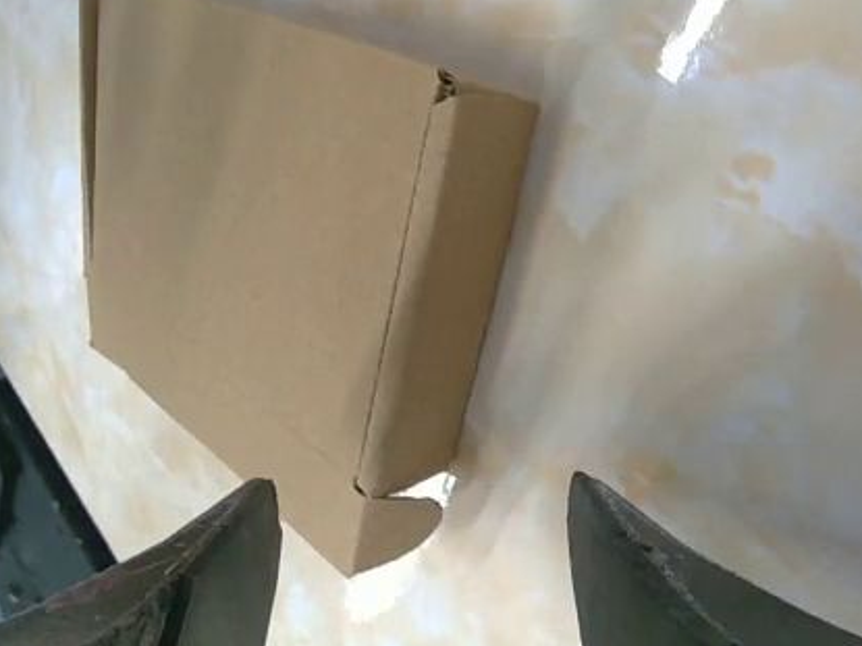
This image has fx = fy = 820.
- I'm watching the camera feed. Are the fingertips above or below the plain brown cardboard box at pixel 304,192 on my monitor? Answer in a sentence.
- In the photo, the fingertips are below the plain brown cardboard box at pixel 304,192.
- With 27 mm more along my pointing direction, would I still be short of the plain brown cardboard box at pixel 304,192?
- Yes.
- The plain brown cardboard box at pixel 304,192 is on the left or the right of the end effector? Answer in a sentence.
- To line up with the plain brown cardboard box at pixel 304,192, the gripper must shift left.
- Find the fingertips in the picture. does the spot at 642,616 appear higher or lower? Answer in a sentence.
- In the picture, the spot at 642,616 appears lower than the fingertips.
